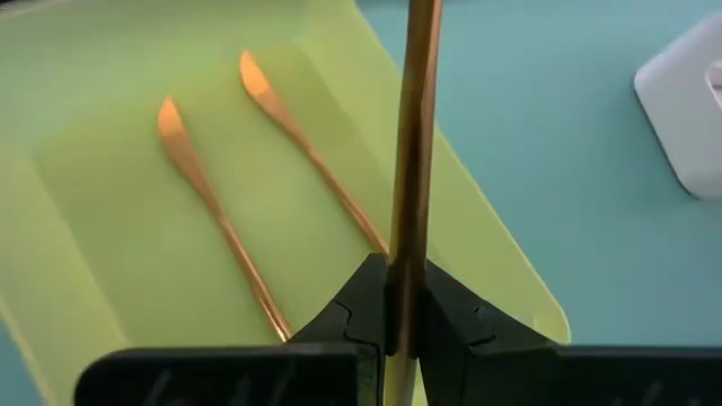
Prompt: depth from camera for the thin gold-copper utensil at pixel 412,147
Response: I'd estimate 8.2 centimetres.

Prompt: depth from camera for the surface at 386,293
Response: I'd estimate 7.9 centimetres.

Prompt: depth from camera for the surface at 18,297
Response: I'd estimate 17.7 centimetres.

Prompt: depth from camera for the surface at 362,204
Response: I'd estimate 23.0 centimetres.

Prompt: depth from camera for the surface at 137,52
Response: I'd estimate 20.1 centimetres.

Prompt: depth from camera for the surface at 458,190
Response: I'd estimate 25.0 centimetres.

